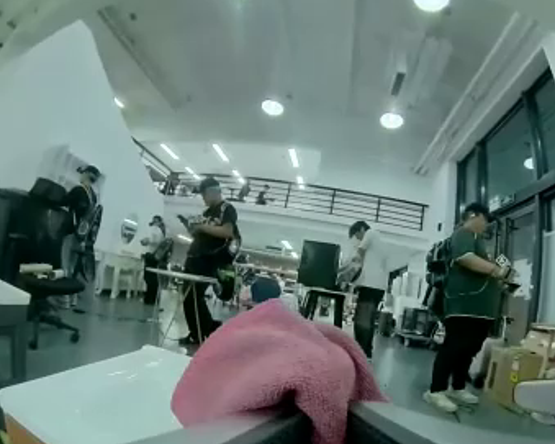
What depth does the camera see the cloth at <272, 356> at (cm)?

roughly 9 cm

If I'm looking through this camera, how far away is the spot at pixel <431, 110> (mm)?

roughly 4506 mm

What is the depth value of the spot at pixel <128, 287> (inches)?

roughly 156 in

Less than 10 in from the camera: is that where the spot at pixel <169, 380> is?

nope

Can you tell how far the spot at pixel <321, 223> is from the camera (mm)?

roughly 5764 mm

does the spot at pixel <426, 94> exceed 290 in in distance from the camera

nope

